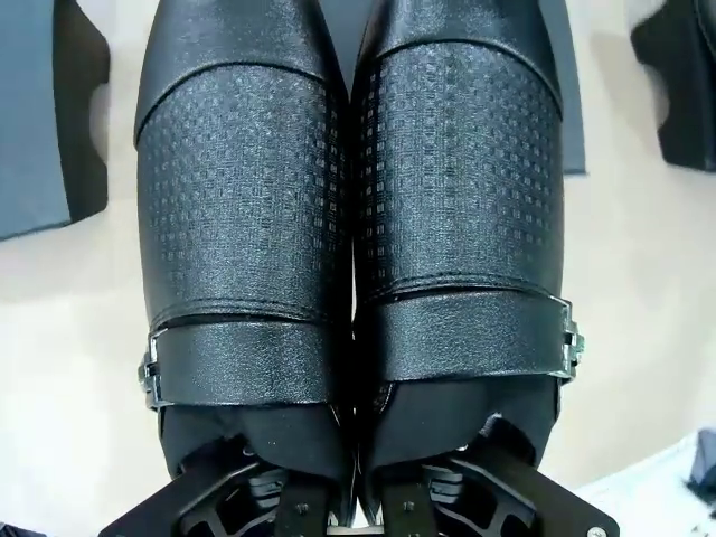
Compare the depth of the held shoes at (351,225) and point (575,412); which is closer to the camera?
the held shoes at (351,225)
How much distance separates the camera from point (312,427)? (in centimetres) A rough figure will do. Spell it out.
nine centimetres
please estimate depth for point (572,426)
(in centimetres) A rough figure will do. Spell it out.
thirty-five centimetres
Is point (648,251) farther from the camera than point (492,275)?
yes
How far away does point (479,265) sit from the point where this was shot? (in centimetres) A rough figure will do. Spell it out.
ten centimetres
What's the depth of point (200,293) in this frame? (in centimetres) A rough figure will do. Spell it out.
nine centimetres
